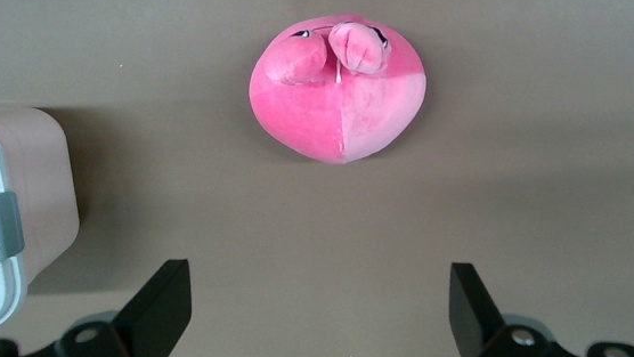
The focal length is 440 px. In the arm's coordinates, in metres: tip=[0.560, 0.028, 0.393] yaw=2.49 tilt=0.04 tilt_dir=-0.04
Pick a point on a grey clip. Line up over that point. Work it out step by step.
Grey clip: pixel (5, 237)
Where the gripper would land: (349, 137)
Offset right in the image ~ -0.329 m
Offset up in the image ~ -0.089 m
Image right, in the arm's axes = (cos(yaw), sin(yaw)) = (cos(2.49), sin(2.49)) = (-0.795, 0.606)
Image up, in the arm's axes = (-sin(yaw), cos(yaw)) = (-0.606, -0.795)
Move = offset right * image right + offset up * image up = -0.329 * (-0.795, 0.606) + (-0.089) * (-0.606, -0.795) = (0.315, -0.129) m
Target = tip + move = (0.560, 0.028) + (0.315, -0.129) = (0.875, -0.101) m
Length of the move = sqrt(0.315**2 + (-0.129)**2) = 0.340 m
Lined up before the move (within 0.02 m)? 0.340 >= 0.02, so no
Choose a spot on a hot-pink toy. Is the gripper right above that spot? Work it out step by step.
Hot-pink toy: pixel (336, 83)
Where the gripper would land: (349, 137)
Offset right in the image ~ -0.010 m
Offset up in the image ~ 0.053 m
Image right, in the arm's axes = (cos(yaw), sin(yaw)) = (cos(2.49), sin(2.49)) = (-0.795, 0.606)
Image up, in the arm's axes = (-sin(yaw), cos(yaw)) = (-0.606, -0.795)
Move = offset right * image right + offset up * image up = -0.010 * (-0.795, 0.606) + 0.053 * (-0.606, -0.795) = (-0.024, -0.048) m
Target = tip + move = (0.560, 0.028) + (-0.024, -0.048) = (0.536, -0.020) m
Length of the move = sqrt((-0.024)**2 + (-0.048)**2) = 0.054 m
Lined up (within 0.02 m)? 0.054 >= 0.02, so no
